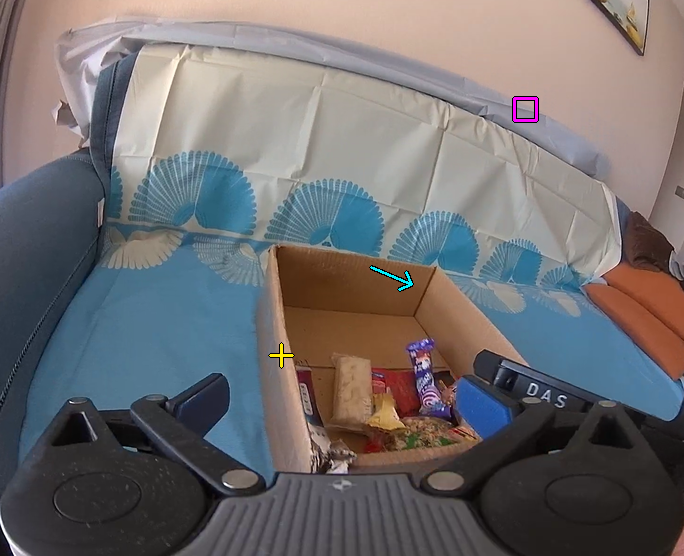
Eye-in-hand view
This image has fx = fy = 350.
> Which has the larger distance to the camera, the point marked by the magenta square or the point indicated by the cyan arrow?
The point marked by the magenta square.
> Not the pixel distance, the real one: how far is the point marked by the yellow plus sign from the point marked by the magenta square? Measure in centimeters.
105.5 centimetres.
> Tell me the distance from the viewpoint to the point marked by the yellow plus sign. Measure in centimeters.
29.7 centimetres.
